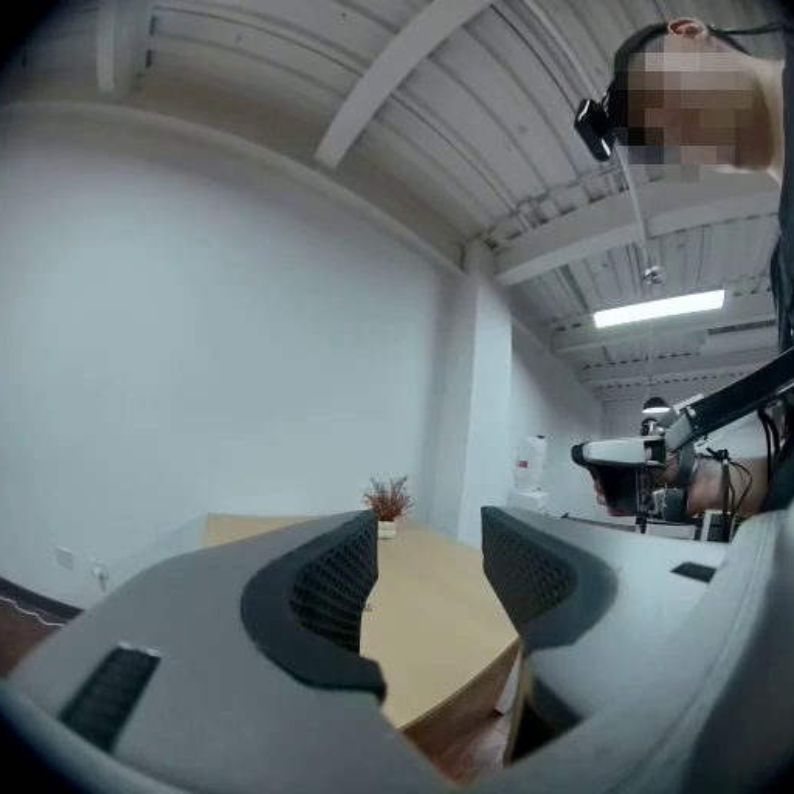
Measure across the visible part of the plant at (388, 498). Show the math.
True size ≈ 20.0 cm
Opposite edges: (365, 501), (410, 497)
Size in pixels = sqrt((410 - 365)^2 + (501 - 497)^2) = 45 px
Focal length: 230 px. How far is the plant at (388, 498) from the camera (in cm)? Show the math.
Depth = focal length * true size / size in pixels = 230 * 20.0 / 45 = 102.2 cm
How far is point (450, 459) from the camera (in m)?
1.62
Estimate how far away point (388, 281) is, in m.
1.53
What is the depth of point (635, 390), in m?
4.55
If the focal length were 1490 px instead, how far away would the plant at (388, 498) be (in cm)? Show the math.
Depth = focal length * true size / size in pixels = 1490 * 20.0 / 45 = 662.2 cm
